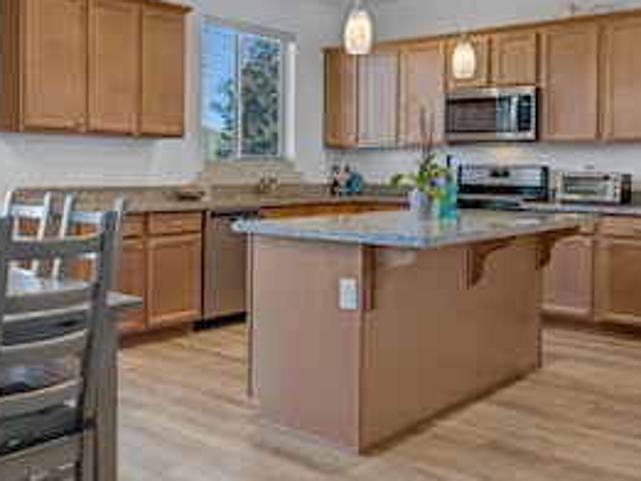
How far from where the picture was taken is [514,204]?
21.3 feet

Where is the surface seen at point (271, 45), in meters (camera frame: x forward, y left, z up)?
(7.04, 0.51, 1.91)

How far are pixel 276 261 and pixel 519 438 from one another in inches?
53.6

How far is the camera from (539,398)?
13.9 feet

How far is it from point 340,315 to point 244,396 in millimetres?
978

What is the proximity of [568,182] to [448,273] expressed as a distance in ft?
9.11

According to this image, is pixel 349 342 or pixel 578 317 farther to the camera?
pixel 578 317

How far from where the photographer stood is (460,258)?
3970mm

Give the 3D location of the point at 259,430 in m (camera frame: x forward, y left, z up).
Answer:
(3.55, 0.31, -0.88)

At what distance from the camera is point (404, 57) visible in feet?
22.8

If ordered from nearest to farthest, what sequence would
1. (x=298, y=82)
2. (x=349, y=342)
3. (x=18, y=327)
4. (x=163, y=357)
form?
1. (x=18, y=327)
2. (x=349, y=342)
3. (x=163, y=357)
4. (x=298, y=82)

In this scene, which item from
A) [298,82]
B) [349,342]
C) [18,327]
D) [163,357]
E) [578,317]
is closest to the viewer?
[18,327]

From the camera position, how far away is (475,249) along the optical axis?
399 centimetres

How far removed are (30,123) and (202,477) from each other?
105 inches

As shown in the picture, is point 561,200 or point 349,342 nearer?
point 349,342

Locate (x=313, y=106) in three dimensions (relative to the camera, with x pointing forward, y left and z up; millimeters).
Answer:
(7449, 111, 1376)

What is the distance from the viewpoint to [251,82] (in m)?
6.81

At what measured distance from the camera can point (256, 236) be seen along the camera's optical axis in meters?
3.64

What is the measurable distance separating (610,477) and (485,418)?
2.38ft

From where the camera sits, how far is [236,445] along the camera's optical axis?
11.0ft

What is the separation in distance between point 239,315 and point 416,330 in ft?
8.08

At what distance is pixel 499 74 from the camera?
254 inches
